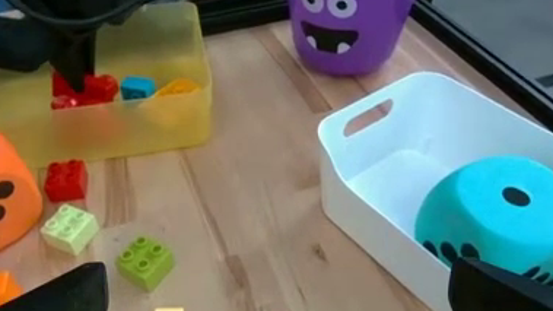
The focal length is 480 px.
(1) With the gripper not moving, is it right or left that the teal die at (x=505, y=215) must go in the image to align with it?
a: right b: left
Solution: b
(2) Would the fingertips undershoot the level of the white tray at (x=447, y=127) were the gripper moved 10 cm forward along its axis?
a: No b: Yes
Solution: b
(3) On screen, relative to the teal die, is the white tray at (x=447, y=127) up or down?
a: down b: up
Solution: b
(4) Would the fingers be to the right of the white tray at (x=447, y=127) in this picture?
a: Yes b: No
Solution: b
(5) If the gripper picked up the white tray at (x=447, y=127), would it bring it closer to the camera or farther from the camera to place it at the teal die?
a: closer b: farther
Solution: a
